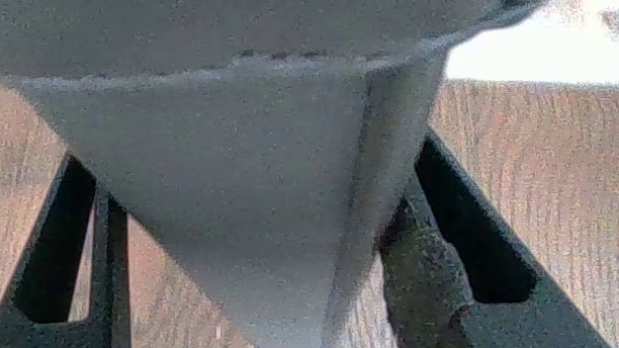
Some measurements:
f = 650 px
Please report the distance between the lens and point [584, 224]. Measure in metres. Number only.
0.588

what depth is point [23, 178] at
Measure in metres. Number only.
0.588

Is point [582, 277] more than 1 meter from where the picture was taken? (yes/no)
no

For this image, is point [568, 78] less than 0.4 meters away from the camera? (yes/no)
no

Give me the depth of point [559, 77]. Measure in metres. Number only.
0.632

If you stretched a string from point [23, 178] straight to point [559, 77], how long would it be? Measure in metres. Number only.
0.507

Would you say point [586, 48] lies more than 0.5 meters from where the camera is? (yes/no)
yes

